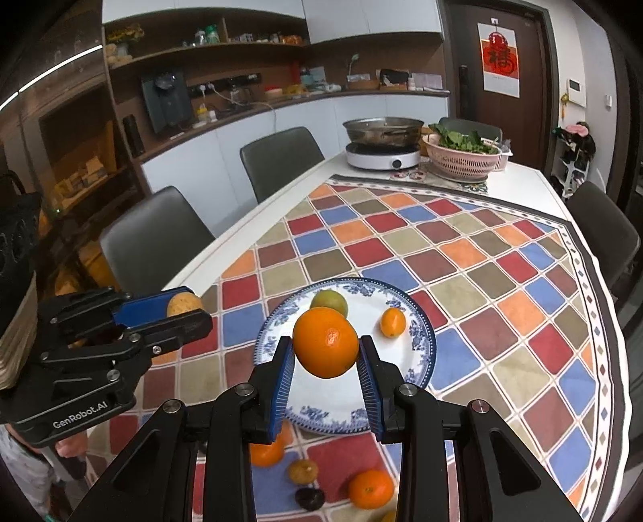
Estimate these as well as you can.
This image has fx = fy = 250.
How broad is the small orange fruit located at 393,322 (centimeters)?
About 3.2 cm across.
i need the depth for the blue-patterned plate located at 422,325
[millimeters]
Its depth is about 283 mm.
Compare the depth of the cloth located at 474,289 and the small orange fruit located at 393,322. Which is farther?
It's the cloth.
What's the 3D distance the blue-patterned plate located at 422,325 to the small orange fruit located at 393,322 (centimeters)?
Best guess: 4.1 cm.
